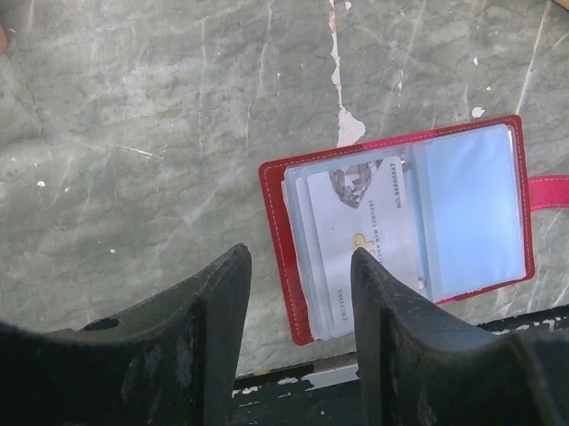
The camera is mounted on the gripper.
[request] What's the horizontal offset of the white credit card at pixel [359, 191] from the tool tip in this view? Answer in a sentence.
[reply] The arm's lateral step to align the jaws with the white credit card at pixel [359, 191] is 2.8 cm to the right.
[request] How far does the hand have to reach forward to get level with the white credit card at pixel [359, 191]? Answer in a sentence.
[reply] Ignoring sideways offset, the white credit card at pixel [359, 191] is ahead of the fingertips along the tool axis by 5.8 cm.
